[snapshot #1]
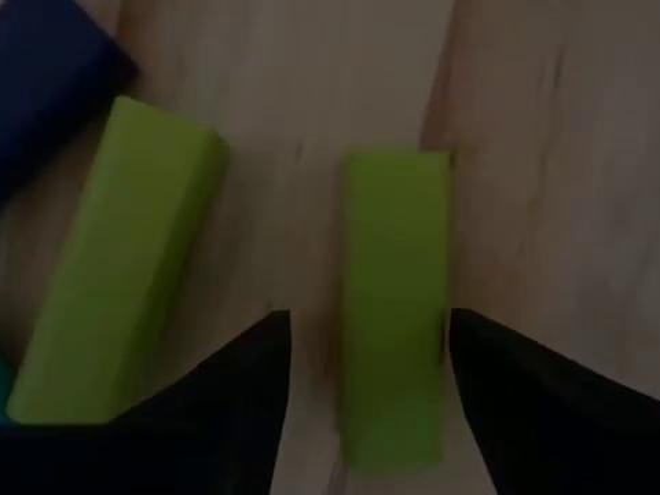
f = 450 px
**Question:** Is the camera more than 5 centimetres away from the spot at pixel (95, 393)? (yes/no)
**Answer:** yes

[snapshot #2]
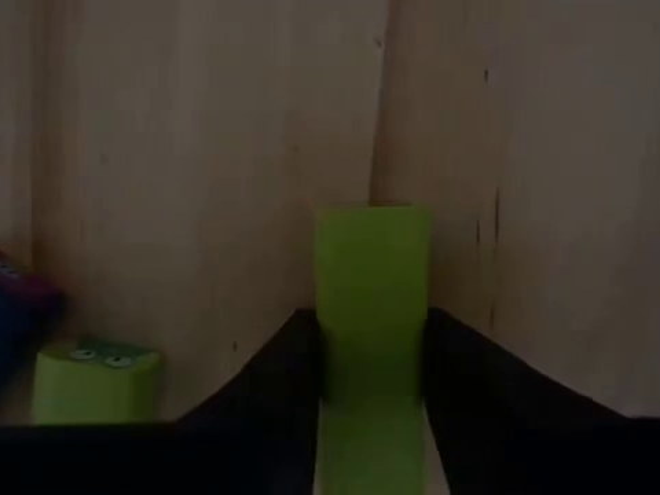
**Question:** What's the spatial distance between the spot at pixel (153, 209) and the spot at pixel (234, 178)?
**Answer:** about 2.0 centimetres

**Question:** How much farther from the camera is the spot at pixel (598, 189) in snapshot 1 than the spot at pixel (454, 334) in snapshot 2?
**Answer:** 3.2 centimetres

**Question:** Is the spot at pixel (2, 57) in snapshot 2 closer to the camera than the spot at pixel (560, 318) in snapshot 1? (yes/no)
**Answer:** yes

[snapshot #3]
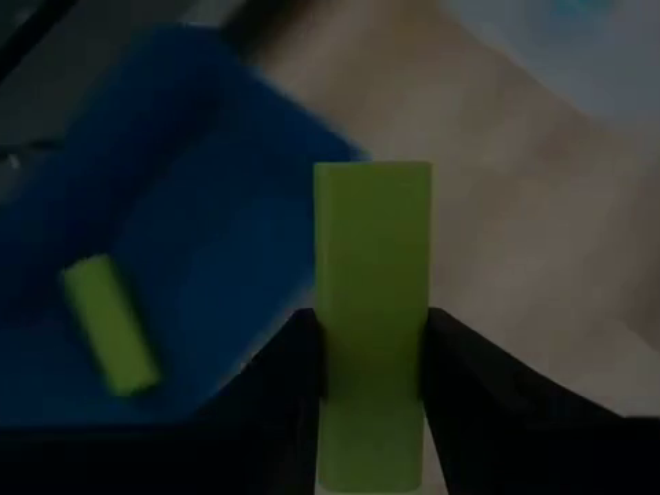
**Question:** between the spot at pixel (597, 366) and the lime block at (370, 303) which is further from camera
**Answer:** the spot at pixel (597, 366)

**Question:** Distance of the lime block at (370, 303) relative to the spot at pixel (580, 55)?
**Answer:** about 23.6 centimetres

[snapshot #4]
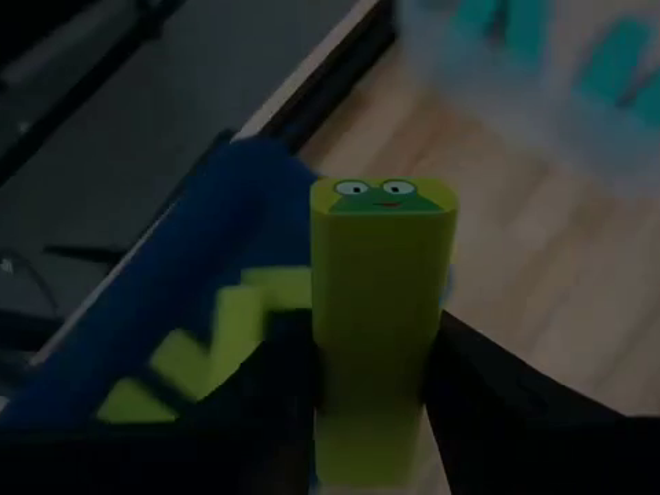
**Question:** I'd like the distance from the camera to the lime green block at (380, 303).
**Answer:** about 8.4 centimetres

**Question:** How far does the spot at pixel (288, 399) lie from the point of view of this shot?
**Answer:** about 6.4 centimetres

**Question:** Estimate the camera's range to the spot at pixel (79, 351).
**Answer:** about 21.4 centimetres

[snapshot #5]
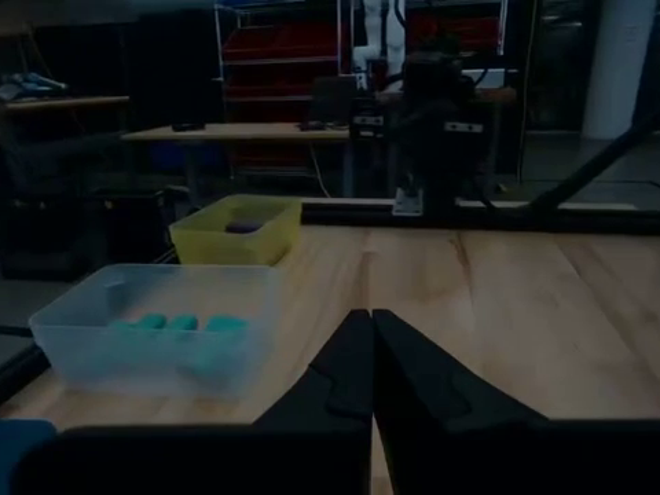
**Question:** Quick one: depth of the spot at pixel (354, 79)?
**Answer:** about 283.3 centimetres

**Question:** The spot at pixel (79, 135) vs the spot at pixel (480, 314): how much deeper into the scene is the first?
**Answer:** about 310.3 centimetres

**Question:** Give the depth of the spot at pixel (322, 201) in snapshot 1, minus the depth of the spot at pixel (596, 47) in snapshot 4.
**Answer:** -17.0 centimetres

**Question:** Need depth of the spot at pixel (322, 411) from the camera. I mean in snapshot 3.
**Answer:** about 9.2 centimetres

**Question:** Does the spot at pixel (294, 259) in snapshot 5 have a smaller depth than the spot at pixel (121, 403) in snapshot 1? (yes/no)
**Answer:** no

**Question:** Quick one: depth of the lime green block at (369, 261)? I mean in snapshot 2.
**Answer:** about 9.2 centimetres

